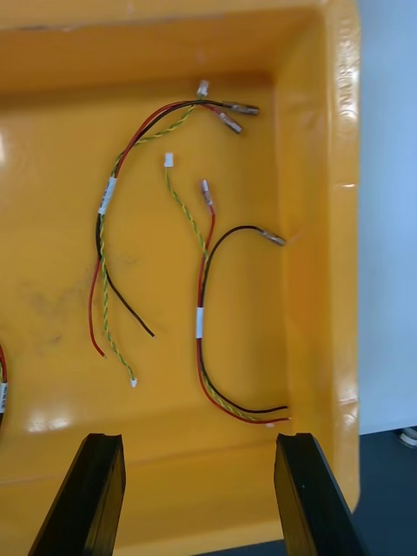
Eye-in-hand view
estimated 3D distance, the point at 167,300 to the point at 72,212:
8.4 centimeters
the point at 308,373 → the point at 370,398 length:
9.2 centimeters
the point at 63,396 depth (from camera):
24.7 centimeters
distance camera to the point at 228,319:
24.6 centimeters
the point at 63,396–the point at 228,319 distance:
13.2 centimeters
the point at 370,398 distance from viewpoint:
27.8 centimeters
